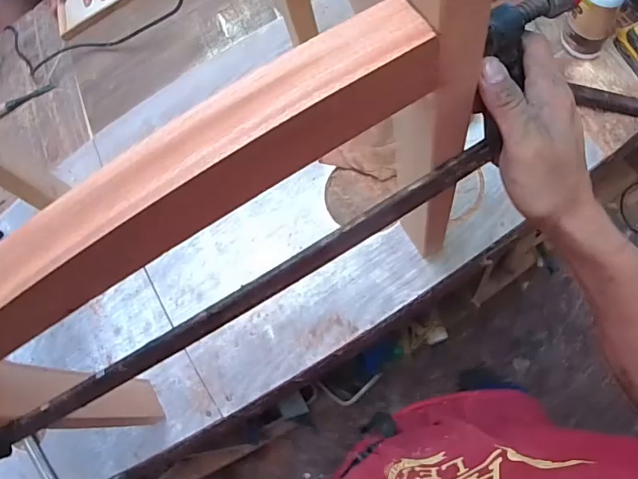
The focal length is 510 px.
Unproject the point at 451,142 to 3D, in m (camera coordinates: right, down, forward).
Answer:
(0.093, -0.068, 0.346)

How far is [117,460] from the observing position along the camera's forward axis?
61.2cm

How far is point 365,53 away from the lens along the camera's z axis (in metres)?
0.218

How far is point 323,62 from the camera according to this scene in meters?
0.221

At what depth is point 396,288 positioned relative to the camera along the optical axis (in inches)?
24.09

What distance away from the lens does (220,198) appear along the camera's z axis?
246 millimetres

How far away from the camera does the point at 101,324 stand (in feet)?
2.200

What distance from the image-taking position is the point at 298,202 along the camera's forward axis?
67.1 centimetres

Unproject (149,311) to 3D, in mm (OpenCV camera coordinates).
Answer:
(-232, 102, 664)

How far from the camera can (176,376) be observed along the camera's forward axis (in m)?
0.628

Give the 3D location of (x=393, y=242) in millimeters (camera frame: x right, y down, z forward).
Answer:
(92, 5, 624)

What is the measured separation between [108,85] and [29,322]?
0.636 meters

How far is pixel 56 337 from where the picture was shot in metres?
0.679
